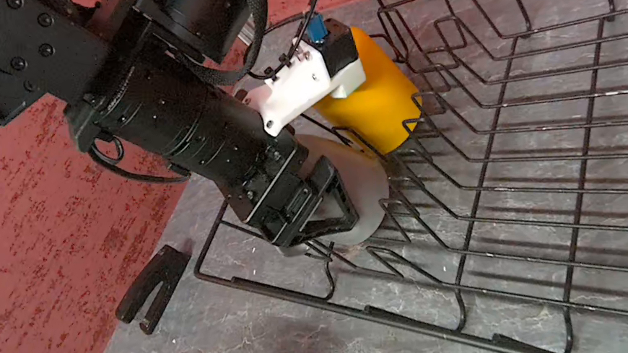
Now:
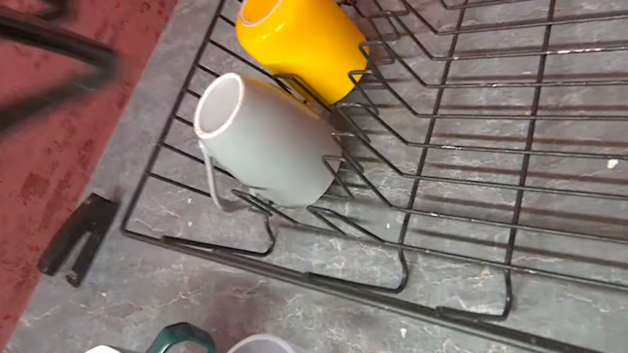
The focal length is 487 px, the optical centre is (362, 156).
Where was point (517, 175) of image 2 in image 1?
[572, 214]
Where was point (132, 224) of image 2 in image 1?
[203, 269]
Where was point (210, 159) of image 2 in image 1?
hidden
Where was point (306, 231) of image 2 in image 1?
[364, 275]
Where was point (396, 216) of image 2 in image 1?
[452, 258]
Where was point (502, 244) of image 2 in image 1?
[560, 283]
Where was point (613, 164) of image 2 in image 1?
out of view
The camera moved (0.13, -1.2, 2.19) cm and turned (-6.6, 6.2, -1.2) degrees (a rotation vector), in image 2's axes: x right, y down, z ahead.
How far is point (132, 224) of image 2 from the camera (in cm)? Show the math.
Match in image 1: (203, 269)
Lens distortion: small, but non-square pixels can throw off triangulation
Estimated depth ≈ 58.9 cm
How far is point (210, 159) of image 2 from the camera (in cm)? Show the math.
Match in image 1: hidden, so can't triangulate
Estimated depth ≈ 39.7 cm
